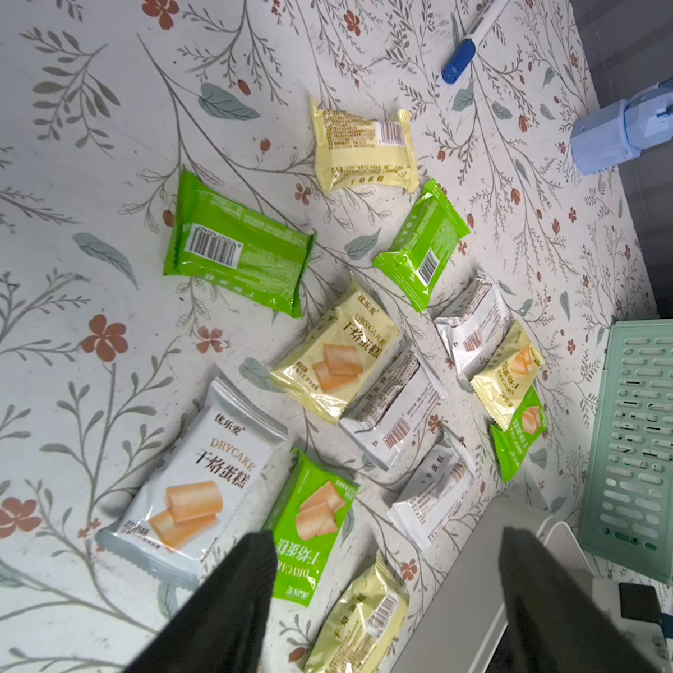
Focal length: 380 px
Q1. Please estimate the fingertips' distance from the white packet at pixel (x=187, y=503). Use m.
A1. Around 0.139 metres to the white packet at pixel (x=187, y=503).

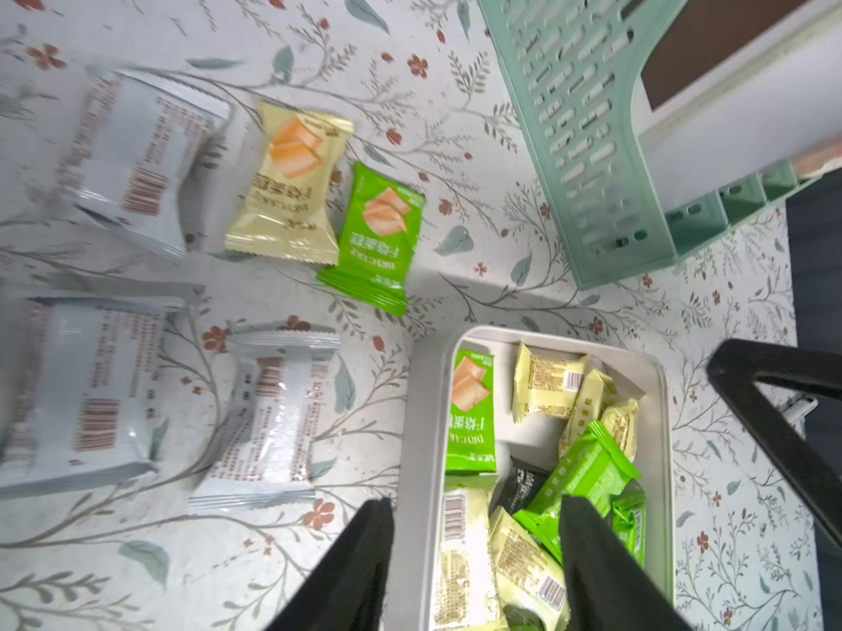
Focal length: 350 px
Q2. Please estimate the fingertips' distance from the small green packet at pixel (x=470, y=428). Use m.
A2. Around 0.121 metres to the small green packet at pixel (x=470, y=428).

